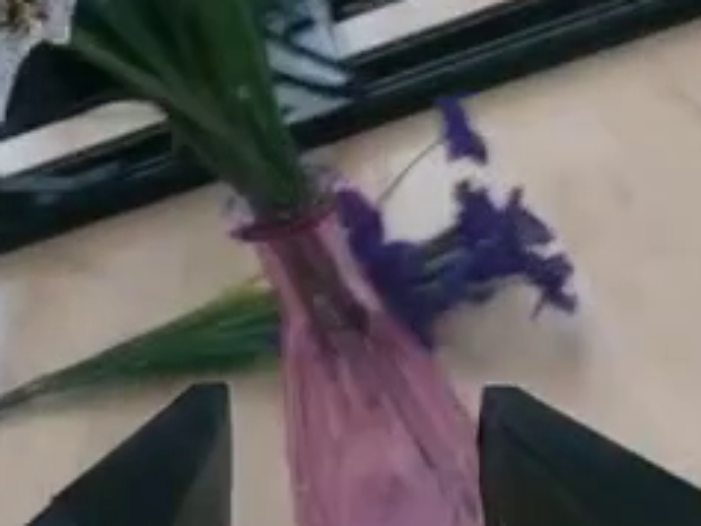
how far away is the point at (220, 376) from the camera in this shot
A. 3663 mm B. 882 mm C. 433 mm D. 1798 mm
C. 433 mm
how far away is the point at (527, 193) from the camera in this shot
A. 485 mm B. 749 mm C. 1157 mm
A. 485 mm
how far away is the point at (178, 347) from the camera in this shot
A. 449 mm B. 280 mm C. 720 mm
A. 449 mm
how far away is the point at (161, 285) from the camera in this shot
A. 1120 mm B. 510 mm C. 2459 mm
B. 510 mm
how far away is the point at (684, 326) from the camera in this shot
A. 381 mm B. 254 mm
A. 381 mm
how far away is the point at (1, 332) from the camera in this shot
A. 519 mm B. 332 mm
A. 519 mm
